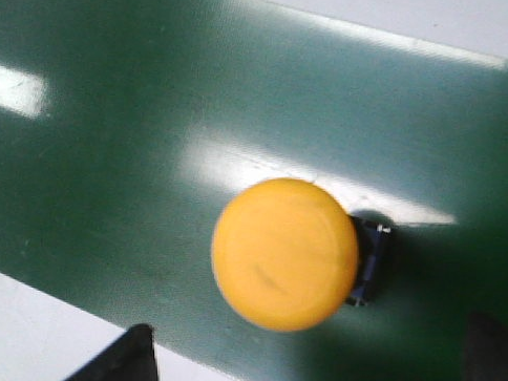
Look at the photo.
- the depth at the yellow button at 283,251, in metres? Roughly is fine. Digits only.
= 0.13
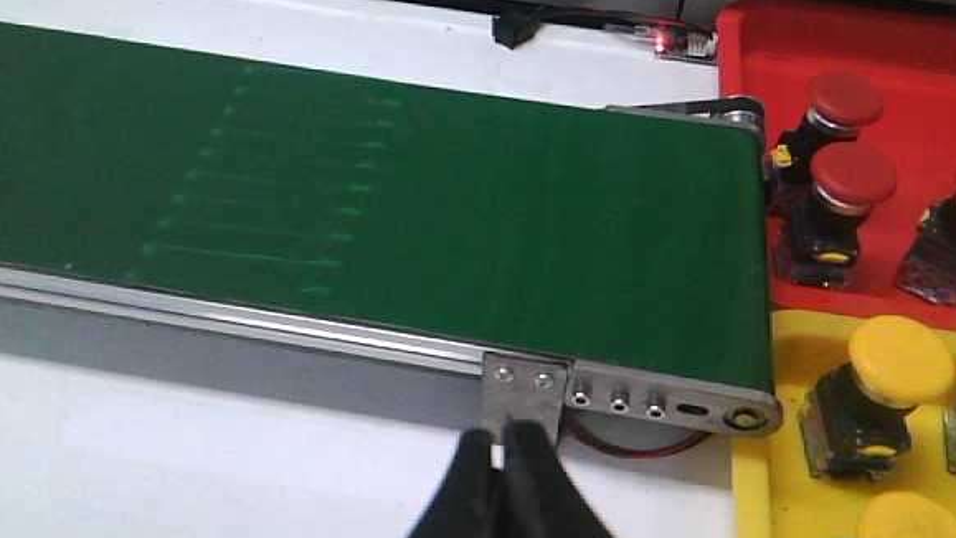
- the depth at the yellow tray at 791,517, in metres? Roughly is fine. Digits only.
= 0.34
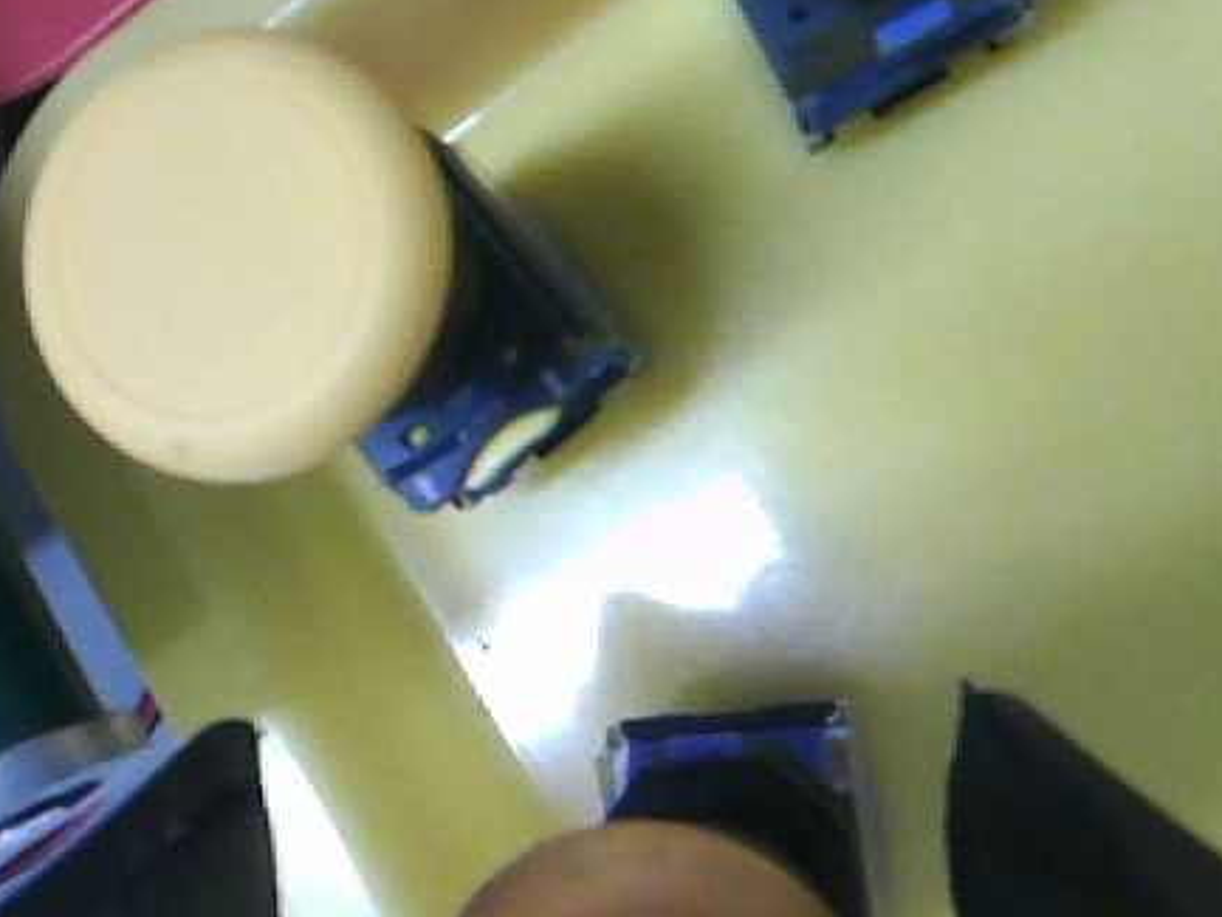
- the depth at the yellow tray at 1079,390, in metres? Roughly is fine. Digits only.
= 0.17
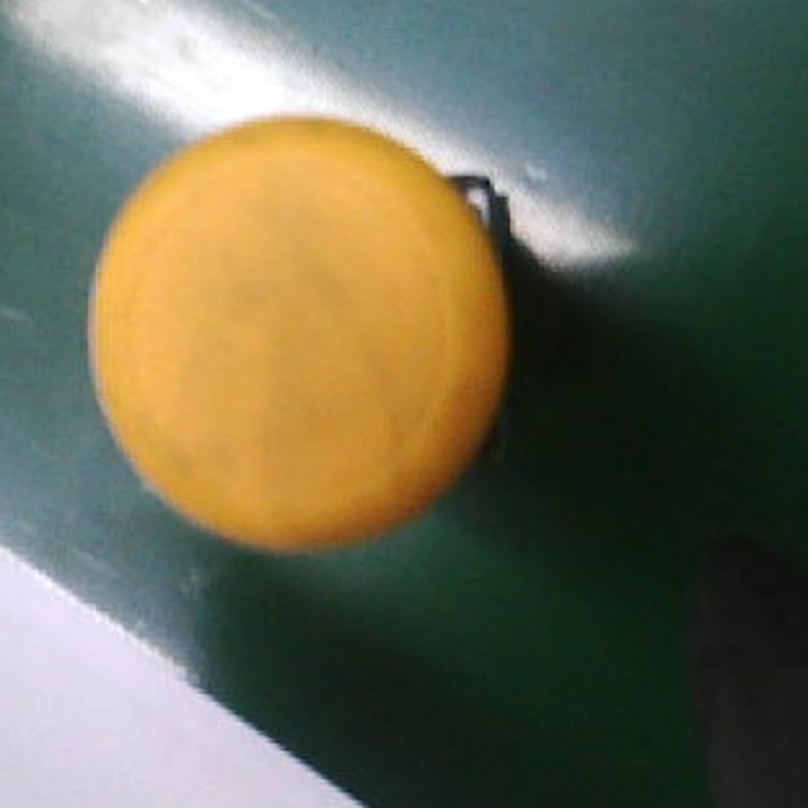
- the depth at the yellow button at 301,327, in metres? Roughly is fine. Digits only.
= 0.11
